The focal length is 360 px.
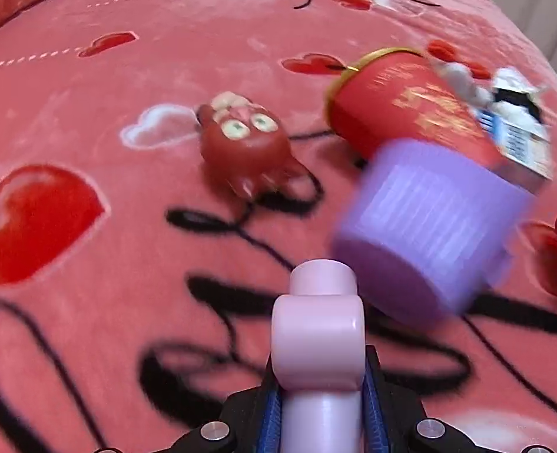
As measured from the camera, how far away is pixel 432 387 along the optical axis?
11.9 centimetres

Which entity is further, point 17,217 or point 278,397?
point 17,217

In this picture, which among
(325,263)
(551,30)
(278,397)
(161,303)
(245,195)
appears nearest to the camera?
(278,397)

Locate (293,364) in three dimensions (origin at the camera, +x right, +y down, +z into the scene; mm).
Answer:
(3, 35, 87)

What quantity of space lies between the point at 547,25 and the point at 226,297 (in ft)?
6.991

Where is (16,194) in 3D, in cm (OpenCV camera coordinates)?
(-15.6, -2.5, 17.4)

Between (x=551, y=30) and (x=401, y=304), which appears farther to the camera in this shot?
(x=551, y=30)

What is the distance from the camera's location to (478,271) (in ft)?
0.343

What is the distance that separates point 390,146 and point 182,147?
115 millimetres

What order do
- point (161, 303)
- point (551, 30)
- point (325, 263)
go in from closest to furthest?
1. point (325, 263)
2. point (161, 303)
3. point (551, 30)

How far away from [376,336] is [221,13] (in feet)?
1.204

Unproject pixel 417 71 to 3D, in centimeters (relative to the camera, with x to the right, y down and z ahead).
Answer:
(6.7, -8.0, 16.1)

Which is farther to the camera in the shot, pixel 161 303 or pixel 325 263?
pixel 161 303

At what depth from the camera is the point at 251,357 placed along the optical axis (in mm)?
125

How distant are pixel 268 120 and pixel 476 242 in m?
0.108

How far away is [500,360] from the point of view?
12.5cm

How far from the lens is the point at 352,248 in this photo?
119 mm

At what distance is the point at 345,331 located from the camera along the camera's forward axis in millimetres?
86

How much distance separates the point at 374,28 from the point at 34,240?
0.361 metres

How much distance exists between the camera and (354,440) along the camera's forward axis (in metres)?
0.087

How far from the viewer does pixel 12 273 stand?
0.463 feet

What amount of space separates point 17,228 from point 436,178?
0.199 m

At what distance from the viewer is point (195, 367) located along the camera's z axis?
12.2cm
